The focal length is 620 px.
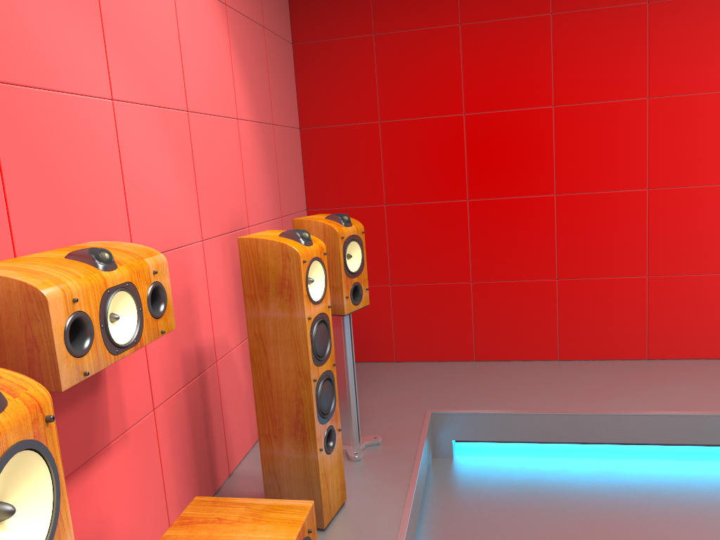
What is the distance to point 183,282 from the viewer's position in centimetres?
230

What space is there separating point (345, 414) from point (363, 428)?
0.29 m

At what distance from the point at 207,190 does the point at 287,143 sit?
1.16 m

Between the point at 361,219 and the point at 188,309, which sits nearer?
the point at 188,309

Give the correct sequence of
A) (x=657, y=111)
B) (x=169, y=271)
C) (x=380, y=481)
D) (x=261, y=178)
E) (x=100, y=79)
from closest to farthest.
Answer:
1. (x=100, y=79)
2. (x=169, y=271)
3. (x=380, y=481)
4. (x=261, y=178)
5. (x=657, y=111)

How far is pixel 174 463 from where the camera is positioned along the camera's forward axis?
2179 millimetres

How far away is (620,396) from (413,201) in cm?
157

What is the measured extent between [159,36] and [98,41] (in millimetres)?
394

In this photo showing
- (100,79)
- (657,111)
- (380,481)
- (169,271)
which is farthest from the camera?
(657,111)

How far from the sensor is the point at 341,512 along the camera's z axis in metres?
2.29

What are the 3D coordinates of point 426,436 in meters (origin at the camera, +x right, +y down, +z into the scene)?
(0.31, 0.77, 2.88)

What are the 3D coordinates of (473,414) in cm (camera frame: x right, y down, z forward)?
(57, 72, 311)

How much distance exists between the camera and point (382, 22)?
143 inches

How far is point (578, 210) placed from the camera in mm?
3602

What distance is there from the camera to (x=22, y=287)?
1.26 metres

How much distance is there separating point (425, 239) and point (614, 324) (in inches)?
48.0

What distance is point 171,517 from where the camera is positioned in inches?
84.6

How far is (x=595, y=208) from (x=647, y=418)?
48.6 inches

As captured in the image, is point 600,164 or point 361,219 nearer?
point 600,164

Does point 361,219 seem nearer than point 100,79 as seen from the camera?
No

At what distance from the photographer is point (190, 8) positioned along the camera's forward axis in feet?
8.01

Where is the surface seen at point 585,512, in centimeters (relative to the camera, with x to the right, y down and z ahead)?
(94, 102, 261)

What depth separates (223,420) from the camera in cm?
259
